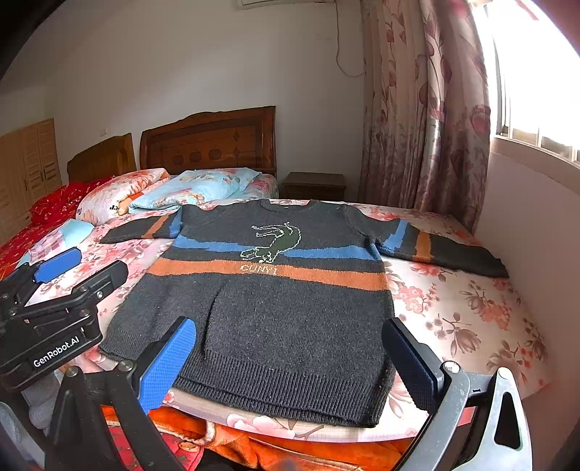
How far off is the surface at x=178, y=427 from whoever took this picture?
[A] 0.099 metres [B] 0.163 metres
[B] 0.163 metres
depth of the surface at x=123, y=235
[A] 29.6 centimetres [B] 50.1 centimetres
[B] 50.1 centimetres
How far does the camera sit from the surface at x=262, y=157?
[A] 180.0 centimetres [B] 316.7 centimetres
[A] 180.0 centimetres
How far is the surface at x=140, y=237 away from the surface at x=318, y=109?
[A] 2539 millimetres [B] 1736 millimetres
[B] 1736 millimetres
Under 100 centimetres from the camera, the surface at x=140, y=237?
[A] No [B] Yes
[B] Yes
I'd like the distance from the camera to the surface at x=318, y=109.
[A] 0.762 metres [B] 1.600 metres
[B] 1.600 metres
